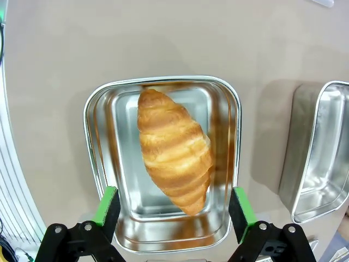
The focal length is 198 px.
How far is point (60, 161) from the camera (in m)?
0.215
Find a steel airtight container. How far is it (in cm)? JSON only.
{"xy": [90, 116], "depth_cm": 15.1}
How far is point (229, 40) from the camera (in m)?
0.188
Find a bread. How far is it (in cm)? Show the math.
Pixel: (174, 150)
Edge pixels: (142, 157), (210, 145)
Span in pixels = √((210 - 142)² + (157 - 145)²) = 69 px
Actual span ≈ 6.3 cm
Distance from the camera = focal length × actual span / span in pixels = 198 × 6.3 / 69 = 18.1 cm
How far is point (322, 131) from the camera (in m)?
0.231
